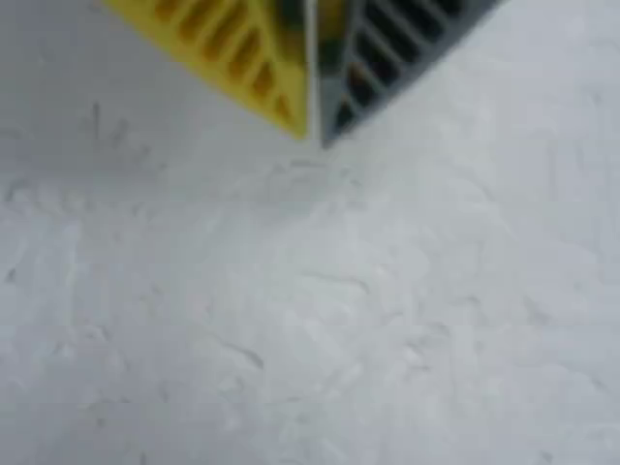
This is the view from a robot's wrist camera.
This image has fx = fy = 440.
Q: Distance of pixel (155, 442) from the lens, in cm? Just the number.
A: 14.6
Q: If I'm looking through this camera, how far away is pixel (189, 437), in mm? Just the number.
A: 147
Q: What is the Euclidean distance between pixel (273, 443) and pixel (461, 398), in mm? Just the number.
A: 65
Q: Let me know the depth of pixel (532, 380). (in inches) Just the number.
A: 6.0
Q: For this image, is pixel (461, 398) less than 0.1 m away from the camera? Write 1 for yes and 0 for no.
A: 0
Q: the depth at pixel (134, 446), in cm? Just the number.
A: 14.6
